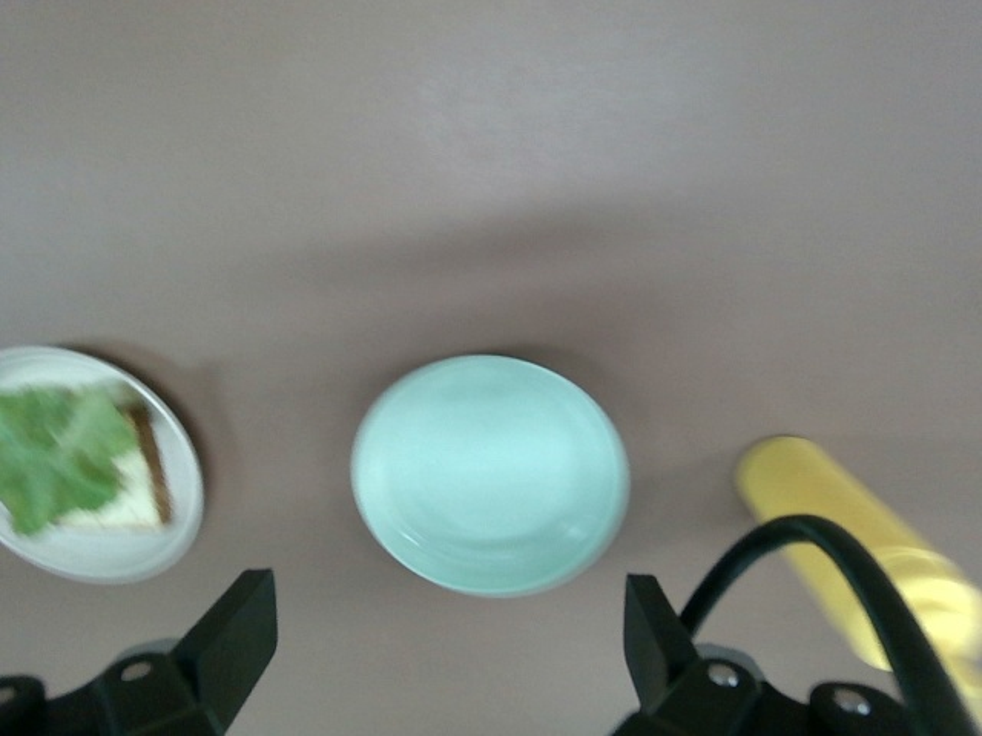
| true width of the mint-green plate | 0.205 m |
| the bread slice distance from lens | 0.473 m |
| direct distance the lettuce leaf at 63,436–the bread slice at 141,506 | 0.079 m |
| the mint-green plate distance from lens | 0.459 m |
